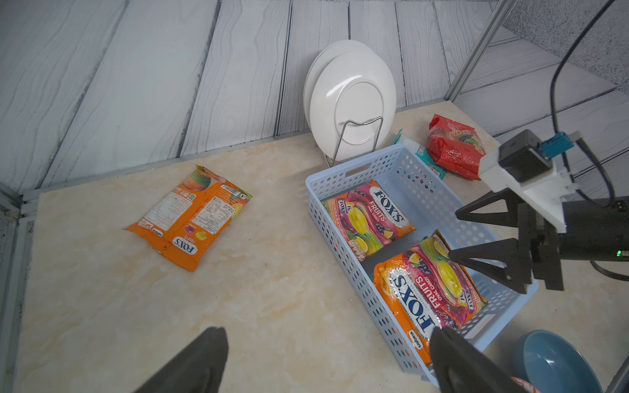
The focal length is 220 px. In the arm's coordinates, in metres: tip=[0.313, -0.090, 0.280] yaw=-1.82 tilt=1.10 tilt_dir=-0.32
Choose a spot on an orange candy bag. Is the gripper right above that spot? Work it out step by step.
Orange candy bag: pixel (184, 223)
Spot straight below the gripper: (295, 363)
Error right in the picture ~ -0.204 m
Error up in the picture ~ 0.185 m
Picture right, in the arm's axes = (cos(yaw), sin(yaw)) = (cos(-1.82), sin(-1.82)) = (-0.247, -0.969)
Picture up, in the arm's axes = (-sin(yaw), cos(yaw)) = (0.969, -0.247)
Move = error right * picture right + error up * picture up = -0.204 * (-0.247, -0.969) + 0.185 * (0.969, -0.247) = (0.230, 0.152) m
New position = tip + move = (0.313, -0.090) + (0.230, 0.152) = (0.543, 0.062) m
Length of the move = sqrt(0.230**2 + 0.152**2) = 0.276 m
Lined up (within 0.02 m)? 0.276 >= 0.02, so no
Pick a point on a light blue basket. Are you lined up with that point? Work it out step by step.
Light blue basket: pixel (422, 195)
Spot straight below the gripper: (295, 363)
Error right in the picture ~ 0.251 m
Error up in the picture ~ 0.282 m
Picture right, in the arm's axes = (cos(yaw), sin(yaw)) = (cos(-1.82), sin(-1.82)) = (-0.247, -0.969)
Picture up, in the arm's axes = (-sin(yaw), cos(yaw)) = (0.969, -0.247)
Move = error right * picture right + error up * picture up = 0.251 * (-0.247, -0.969) + 0.282 * (0.969, -0.247) = (0.211, -0.313) m
New position = tip + move = (0.313, -0.090) + (0.211, -0.313) = (0.524, -0.403) m
Length of the move = sqrt(0.211**2 + (-0.313)**2) = 0.377 m
Lined up (within 0.02 m)? 0.377 >= 0.02, so no
